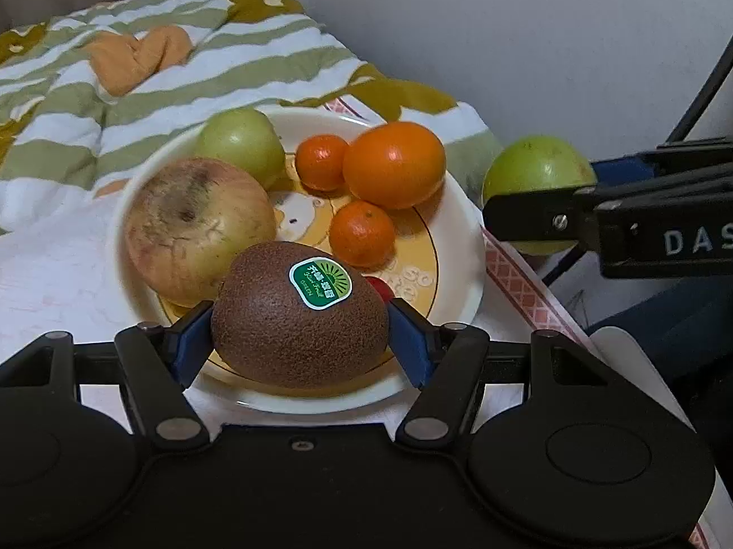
**Question:** Which one is more in the foreground, the kiwi at [313, 330] or the cream plate at [438, 233]?
**Answer:** The nearer one is the kiwi.

**Question:** Teleop here, how wide is the kiwi at [313, 330] so I can set the jaws in mm?
**Answer:** I'd estimate 58 millimeters.

**Question:** Along the viewing direction, how far away is the striped quilt at [4, 131] in mm?
**Answer:** I'd estimate 572 millimeters.

